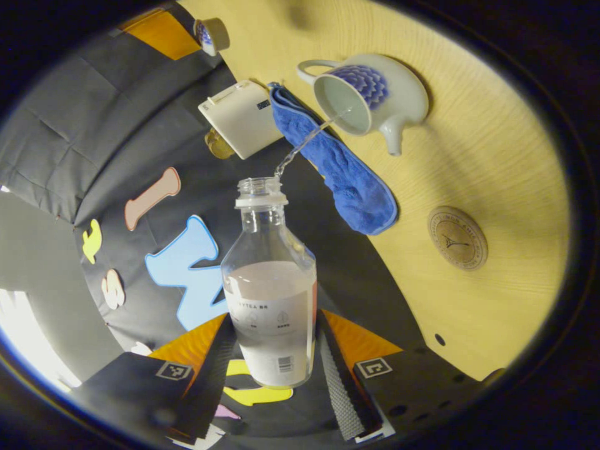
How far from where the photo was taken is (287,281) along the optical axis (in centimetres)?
10.1

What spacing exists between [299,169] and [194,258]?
1.549ft

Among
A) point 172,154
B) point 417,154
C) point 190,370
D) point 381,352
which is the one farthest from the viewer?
point 172,154

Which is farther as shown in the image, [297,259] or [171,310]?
[171,310]

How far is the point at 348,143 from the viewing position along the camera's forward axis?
0.951ft

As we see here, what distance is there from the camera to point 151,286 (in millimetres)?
574

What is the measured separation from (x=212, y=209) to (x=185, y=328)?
506mm

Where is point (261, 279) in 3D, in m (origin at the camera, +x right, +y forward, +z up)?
(-0.020, 0.100, -0.033)

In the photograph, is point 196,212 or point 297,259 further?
point 196,212

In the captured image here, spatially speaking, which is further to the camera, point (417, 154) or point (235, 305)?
point (417, 154)

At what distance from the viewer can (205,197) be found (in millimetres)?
556

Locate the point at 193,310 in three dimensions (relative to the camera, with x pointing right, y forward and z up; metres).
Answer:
(-0.353, 0.555, -0.336)

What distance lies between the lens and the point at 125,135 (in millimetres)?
414

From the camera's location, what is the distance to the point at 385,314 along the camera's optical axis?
53.1 centimetres

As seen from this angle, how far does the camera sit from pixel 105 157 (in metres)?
0.43

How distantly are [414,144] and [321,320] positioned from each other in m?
0.20

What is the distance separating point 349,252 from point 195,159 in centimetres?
56.7

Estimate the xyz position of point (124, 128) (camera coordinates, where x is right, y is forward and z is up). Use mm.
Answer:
(-561, 388, 379)

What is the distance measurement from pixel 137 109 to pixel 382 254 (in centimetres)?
89.4

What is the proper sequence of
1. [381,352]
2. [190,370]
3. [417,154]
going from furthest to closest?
[417,154]
[381,352]
[190,370]

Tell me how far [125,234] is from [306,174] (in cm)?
79.4

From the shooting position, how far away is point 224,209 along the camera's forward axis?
564 millimetres

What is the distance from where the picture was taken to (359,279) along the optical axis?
1.822 ft
